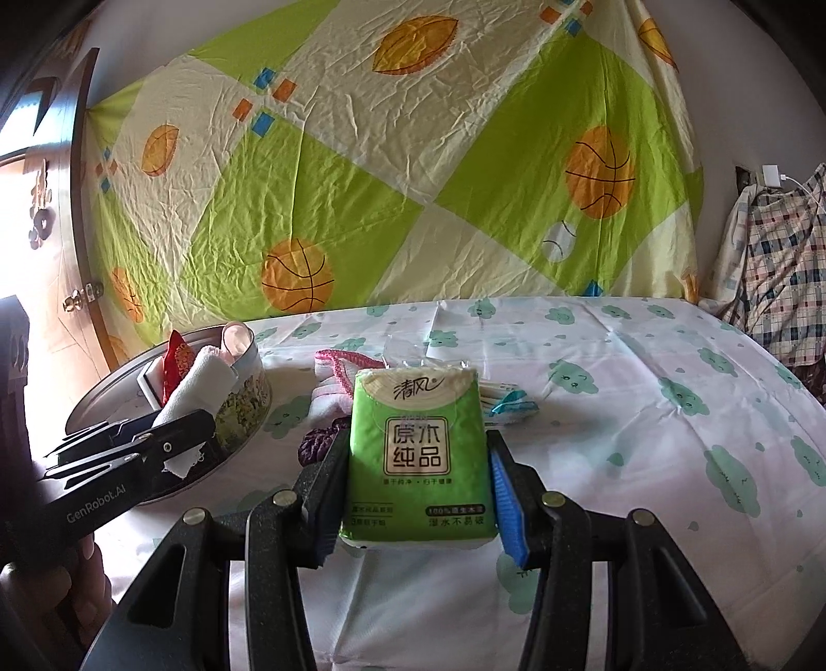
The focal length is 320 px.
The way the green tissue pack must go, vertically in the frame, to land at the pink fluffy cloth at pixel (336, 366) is up.
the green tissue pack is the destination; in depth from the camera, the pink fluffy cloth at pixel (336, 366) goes closer
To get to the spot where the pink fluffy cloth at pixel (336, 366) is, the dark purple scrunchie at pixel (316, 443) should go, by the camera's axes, 0.5 cm right, 5.0 cm up and 4.2 cm forward.
